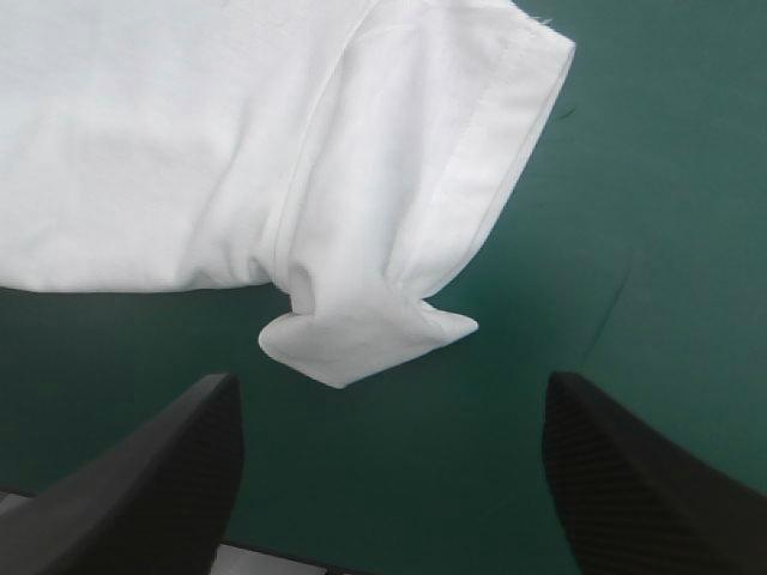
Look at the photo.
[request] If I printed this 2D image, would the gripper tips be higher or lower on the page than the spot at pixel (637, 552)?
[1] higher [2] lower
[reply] 1
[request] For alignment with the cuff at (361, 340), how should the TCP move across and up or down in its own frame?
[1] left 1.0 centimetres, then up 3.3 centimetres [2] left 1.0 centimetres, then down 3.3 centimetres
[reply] 2
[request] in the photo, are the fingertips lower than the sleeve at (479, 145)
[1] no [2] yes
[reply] 2
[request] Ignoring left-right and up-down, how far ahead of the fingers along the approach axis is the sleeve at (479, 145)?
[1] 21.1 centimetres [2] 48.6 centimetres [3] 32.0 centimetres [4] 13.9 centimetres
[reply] 4
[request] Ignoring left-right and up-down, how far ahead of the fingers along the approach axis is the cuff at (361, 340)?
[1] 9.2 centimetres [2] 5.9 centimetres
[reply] 1
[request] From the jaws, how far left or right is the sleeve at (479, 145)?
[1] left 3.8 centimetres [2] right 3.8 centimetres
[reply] 2
